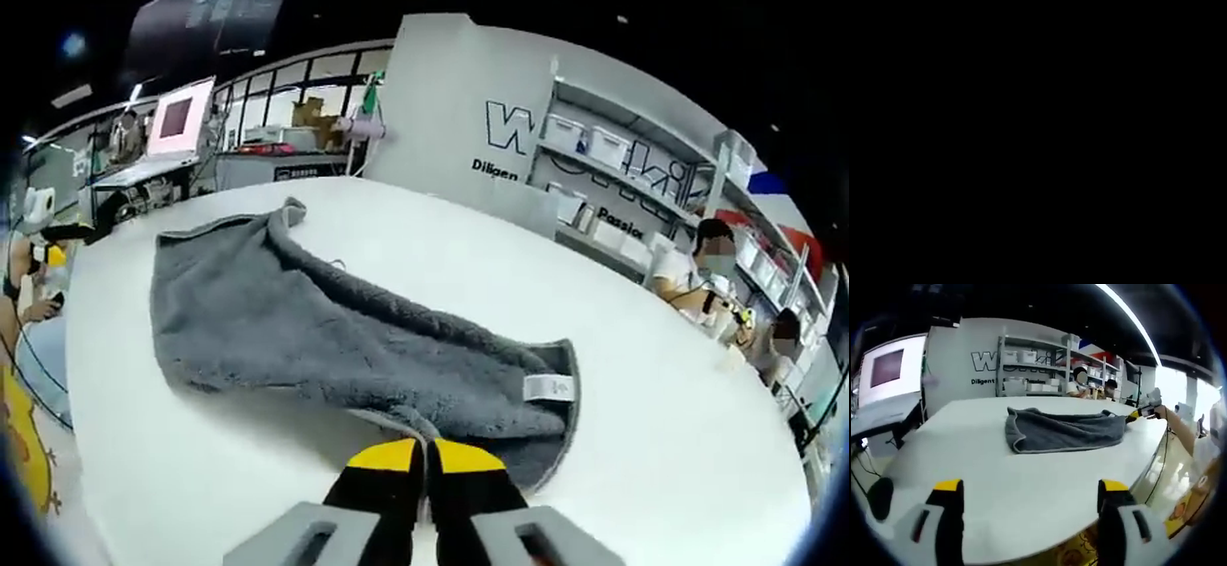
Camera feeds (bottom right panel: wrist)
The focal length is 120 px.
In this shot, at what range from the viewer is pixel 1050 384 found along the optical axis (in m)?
2.736

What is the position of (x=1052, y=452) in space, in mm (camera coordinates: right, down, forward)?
(37, 66, 302)

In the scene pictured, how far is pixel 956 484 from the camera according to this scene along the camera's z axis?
0.081 meters

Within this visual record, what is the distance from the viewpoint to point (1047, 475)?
0.220m

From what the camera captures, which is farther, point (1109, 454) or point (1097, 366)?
point (1097, 366)

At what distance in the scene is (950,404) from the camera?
831mm

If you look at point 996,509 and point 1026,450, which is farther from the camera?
point 1026,450

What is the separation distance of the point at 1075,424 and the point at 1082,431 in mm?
120

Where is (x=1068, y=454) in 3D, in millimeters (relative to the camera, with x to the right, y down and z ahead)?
(77, 71, 296)

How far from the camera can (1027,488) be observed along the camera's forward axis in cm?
18.7

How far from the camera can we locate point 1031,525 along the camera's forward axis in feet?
0.401

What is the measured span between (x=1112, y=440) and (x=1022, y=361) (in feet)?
7.443

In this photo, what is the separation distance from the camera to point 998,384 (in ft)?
8.522

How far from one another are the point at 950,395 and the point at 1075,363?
370.5cm

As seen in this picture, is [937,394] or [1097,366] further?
[1097,366]

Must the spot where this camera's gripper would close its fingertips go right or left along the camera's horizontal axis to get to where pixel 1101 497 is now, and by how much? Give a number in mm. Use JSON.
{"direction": "right", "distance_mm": 57}

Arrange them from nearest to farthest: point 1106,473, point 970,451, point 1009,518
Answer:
point 1009,518 → point 1106,473 → point 970,451

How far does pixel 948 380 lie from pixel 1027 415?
2.604 meters

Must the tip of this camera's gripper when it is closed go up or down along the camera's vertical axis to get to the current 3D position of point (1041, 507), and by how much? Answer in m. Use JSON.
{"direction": "down", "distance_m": 0.069}

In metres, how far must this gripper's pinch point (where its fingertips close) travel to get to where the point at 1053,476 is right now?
0.109

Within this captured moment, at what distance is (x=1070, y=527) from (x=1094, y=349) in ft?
17.060

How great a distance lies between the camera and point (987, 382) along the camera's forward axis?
253.9 cm

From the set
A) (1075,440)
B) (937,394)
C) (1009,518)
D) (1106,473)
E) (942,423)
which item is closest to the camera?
(1009,518)

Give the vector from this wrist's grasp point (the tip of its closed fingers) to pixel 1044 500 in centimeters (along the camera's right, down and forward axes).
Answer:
(1.4, 6.5, 4.1)

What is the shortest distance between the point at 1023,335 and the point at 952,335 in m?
1.762

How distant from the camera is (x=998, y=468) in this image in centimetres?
23.0

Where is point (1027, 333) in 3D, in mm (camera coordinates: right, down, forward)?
(-237, -2405, 2571)
